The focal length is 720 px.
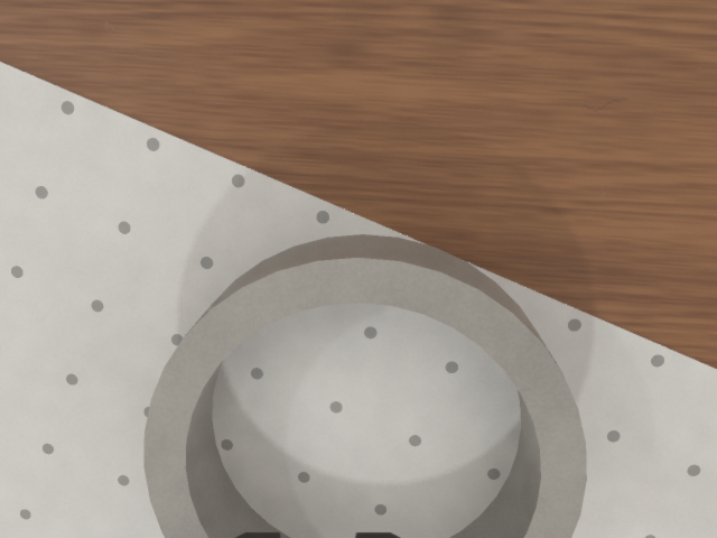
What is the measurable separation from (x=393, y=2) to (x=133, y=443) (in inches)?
4.86

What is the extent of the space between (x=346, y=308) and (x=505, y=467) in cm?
5.6

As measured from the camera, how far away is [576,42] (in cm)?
15.4

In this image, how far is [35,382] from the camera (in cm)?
17.8

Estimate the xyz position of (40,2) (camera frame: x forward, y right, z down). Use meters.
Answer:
(0.156, -0.071, -0.059)

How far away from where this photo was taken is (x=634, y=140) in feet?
0.519

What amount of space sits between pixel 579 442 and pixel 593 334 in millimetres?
30

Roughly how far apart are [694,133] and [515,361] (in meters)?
0.064

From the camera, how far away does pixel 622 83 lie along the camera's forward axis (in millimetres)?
155

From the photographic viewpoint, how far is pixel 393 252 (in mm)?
149

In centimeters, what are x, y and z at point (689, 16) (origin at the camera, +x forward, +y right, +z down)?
(15.2, 6.9, -5.3)

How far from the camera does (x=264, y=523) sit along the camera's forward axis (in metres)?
0.183

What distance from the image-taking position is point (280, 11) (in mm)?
155

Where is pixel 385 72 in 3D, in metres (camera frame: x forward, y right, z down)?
(0.157, 0.006, -0.043)

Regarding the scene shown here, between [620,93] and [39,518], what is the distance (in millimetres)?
178

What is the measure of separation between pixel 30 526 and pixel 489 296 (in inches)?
5.42

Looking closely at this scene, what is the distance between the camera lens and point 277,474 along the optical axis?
0.181 m

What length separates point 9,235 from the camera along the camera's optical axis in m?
0.169
